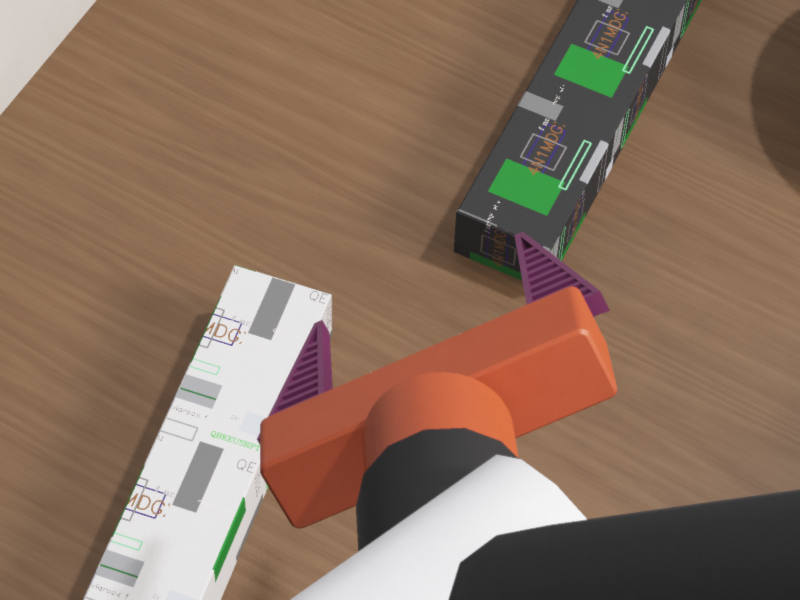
(1) Which is nearer to us in this shot, the surface at (x=399, y=446) or the surface at (x=229, y=465)?
Solution: the surface at (x=399, y=446)
(2) So how far is the surface at (x=343, y=465) from the surface at (x=399, y=446)? Roughly is fine.
Solution: 6cm
(3) Estimate, in the real 3D scene, the distance from the surface at (x=705, y=589) to the surface at (x=463, y=424). Roughly is fine.
Solution: 17cm
(4) I want to know how far the surface at (x=705, y=589) is from the camera. Roughly is fine.
Solution: 64cm
